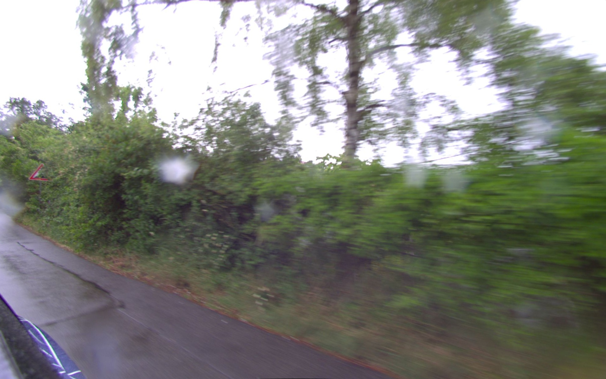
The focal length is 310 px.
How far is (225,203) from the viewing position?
5.24 meters

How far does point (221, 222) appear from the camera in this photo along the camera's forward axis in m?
5.49

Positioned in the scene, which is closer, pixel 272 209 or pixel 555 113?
pixel 555 113

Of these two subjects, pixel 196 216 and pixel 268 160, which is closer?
pixel 268 160

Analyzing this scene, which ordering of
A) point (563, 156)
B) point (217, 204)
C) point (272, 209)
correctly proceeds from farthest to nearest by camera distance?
point (217, 204) → point (272, 209) → point (563, 156)

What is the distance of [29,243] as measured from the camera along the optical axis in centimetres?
961

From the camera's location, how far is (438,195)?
269 centimetres

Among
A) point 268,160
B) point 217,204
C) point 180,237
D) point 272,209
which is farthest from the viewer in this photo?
point 180,237

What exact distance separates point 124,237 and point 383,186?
6597 mm

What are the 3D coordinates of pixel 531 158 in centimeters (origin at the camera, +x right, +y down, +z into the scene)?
(192, -24, 260)

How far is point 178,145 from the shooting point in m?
6.15

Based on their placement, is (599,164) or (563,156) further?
(563,156)

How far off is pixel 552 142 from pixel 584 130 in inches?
8.4

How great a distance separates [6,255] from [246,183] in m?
7.70

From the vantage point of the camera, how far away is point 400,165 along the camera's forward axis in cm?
320

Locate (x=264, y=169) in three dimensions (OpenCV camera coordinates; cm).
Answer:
(-49, -26, 454)

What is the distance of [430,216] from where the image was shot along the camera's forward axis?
284 centimetres

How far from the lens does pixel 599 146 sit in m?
2.30

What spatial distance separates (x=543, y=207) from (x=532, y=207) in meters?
0.07

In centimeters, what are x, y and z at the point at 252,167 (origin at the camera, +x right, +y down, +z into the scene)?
(-67, -29, 459)

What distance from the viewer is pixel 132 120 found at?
7.81 metres

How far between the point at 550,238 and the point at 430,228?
2.84 ft

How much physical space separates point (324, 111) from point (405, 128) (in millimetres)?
2638
